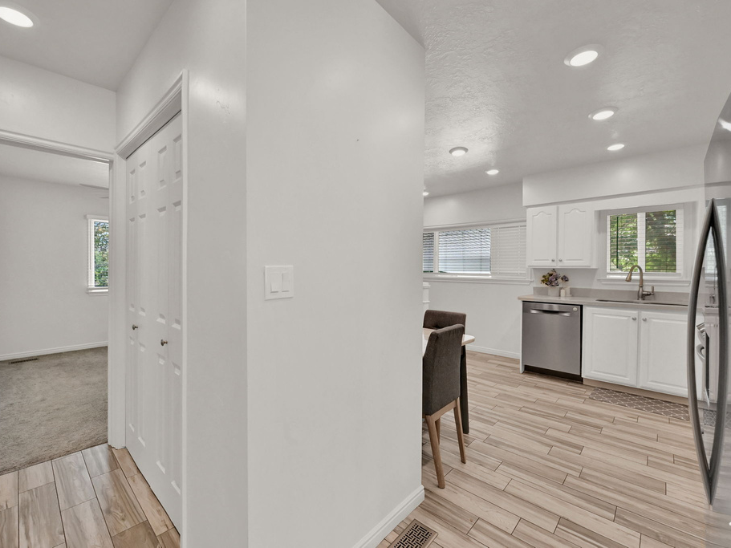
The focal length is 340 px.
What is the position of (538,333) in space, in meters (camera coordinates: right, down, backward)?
(2.18, 0.75, -4.44)

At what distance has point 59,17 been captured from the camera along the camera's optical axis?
5.43 ft

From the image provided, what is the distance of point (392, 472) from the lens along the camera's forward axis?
1752 millimetres

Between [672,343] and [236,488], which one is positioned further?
[672,343]

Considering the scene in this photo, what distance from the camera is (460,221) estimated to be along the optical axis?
19.0ft

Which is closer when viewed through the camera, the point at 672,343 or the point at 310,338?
the point at 310,338

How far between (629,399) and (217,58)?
183 inches

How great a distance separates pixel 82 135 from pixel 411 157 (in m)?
2.20

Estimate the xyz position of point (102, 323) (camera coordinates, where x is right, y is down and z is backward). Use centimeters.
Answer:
(-418, 79, -529)

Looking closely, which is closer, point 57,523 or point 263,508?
point 263,508

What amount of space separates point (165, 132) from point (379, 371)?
1.68 m

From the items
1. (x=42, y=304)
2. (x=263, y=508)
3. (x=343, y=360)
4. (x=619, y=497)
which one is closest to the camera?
(x=263, y=508)

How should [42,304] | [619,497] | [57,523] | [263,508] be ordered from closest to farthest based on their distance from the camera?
1. [263,508]
2. [57,523]
3. [619,497]
4. [42,304]

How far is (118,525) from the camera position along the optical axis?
172 cm

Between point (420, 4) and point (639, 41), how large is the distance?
49.2 inches

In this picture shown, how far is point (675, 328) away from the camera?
356cm

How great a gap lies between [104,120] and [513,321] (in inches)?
208

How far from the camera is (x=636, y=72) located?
7.21ft

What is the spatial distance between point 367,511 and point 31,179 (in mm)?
6062

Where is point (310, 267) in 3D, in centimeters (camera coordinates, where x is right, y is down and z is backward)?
(-21, -2, -132)

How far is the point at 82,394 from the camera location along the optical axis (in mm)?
3416

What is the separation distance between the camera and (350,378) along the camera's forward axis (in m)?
1.50

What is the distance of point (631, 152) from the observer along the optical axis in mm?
3743
